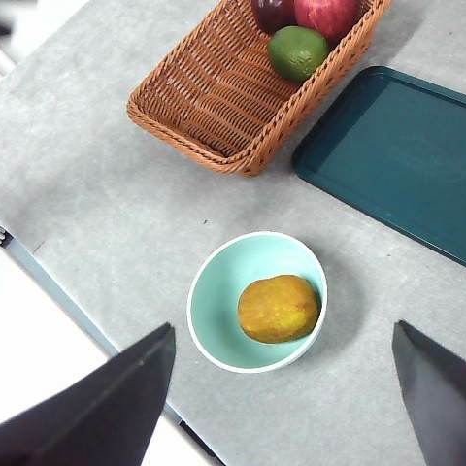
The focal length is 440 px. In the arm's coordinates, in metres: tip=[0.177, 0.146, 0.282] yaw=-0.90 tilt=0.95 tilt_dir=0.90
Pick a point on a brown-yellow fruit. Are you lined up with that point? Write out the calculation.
Brown-yellow fruit: pixel (279, 309)
Where the gripper would land if lowered vertically: (382, 438)
Offset right in the image: about -0.069 m
Offset up in the image: about 0.093 m
Image right, in the arm's axes = (cos(yaw), sin(yaw)) = (cos(-0.90), sin(-0.90)) = (0.622, -0.783)
Image up, in the arm's axes = (-sin(yaw), cos(yaw)) = (0.783, 0.622)
Move = offset right * image right + offset up * image up = -0.069 * (0.622, -0.783) + 0.093 * (0.783, 0.622) = (0.030, 0.112) m
New position = tip + move = (0.177, 0.146) + (0.030, 0.112) = (0.207, 0.258) m
Distance to move = sqrt(0.030^2 + 0.112^2) = 0.116 m
Lined up (within 0.02 m)? 0.116 >= 0.02, so no
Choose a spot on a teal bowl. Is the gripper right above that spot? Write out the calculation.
Teal bowl: pixel (217, 303)
Where the gripper would land if lowered vertically: (382, 438)
Offset right in the image: about -0.130 m
Offset up in the image: about 0.108 m
Image right, in the arm's axes = (cos(yaw), sin(yaw)) = (cos(-0.90), sin(-0.90)) = (0.622, -0.783)
Image up, in the arm's axes = (-sin(yaw), cos(yaw)) = (0.783, 0.622)
Move = offset right * image right + offset up * image up = -0.130 * (0.622, -0.783) + 0.108 * (0.783, 0.622) = (0.004, 0.169) m
New position = tip + move = (0.177, 0.146) + (0.004, 0.169) = (0.181, 0.315) m
Distance to move = sqrt(0.004^2 + 0.169^2) = 0.169 m
Lined up (within 0.02 m)? 0.169 >= 0.02, so no
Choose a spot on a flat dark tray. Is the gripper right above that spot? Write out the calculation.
Flat dark tray: pixel (449, 174)
Where the gripper would land if lowered vertically: (382, 438)
Offset right in the image: about 0.089 m
Offset up in the image: about 0.226 m
Image right, in the arm's axes = (cos(yaw), sin(yaw)) = (cos(-0.90), sin(-0.90)) = (0.622, -0.783)
Image up, in the arm's axes = (-sin(yaw), cos(yaw)) = (0.783, 0.622)
Move = offset right * image right + offset up * image up = 0.089 * (0.622, -0.783) + 0.226 * (0.783, 0.622) = (0.232, 0.071) m
New position = tip + move = (0.177, 0.146) + (0.232, 0.071) = (0.409, 0.217) m
Distance to move = sqrt(0.232^2 + 0.071^2) = 0.243 m
Lined up (within 0.02 m)? 0.243 >= 0.02, so no
